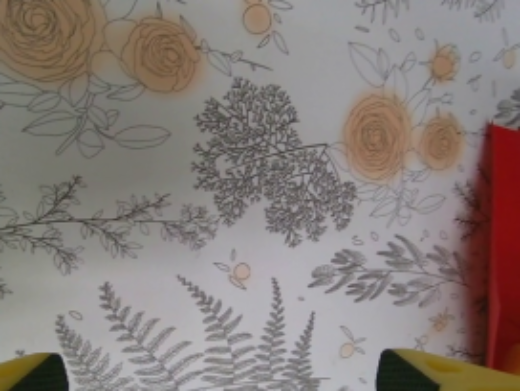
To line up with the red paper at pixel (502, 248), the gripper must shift right.
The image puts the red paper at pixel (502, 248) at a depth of 21 cm.
